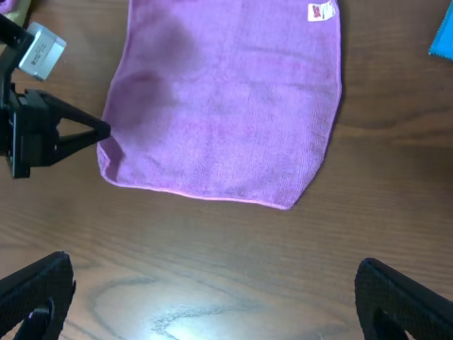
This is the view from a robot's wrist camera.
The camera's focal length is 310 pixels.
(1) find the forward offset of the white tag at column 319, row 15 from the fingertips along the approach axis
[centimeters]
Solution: 33.5 centimeters
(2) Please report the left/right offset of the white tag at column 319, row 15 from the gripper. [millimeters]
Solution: 125 millimeters to the right
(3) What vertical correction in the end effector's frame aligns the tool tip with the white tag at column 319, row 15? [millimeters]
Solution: 86 millimeters up
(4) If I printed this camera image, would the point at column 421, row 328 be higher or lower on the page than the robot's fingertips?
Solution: lower
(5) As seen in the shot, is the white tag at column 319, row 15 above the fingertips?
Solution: yes
